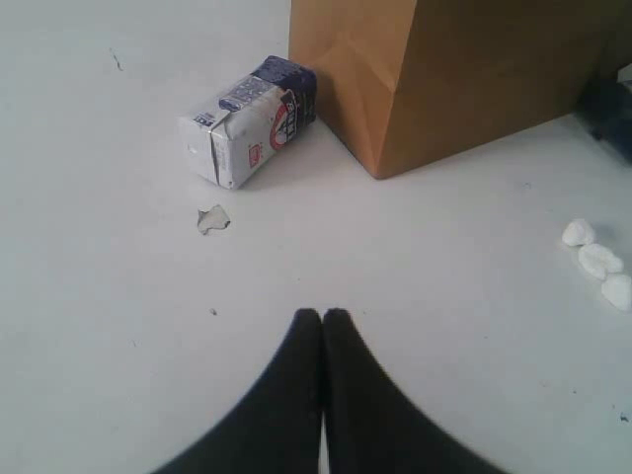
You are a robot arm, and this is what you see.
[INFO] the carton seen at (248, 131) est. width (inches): 2.1
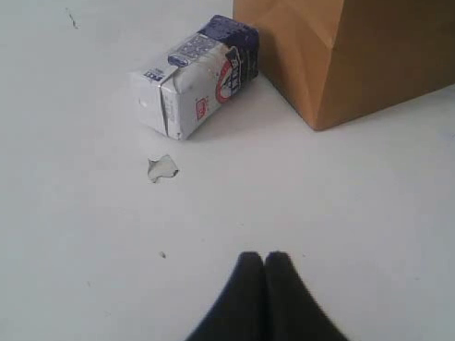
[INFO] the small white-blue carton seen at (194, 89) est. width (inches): 2.1
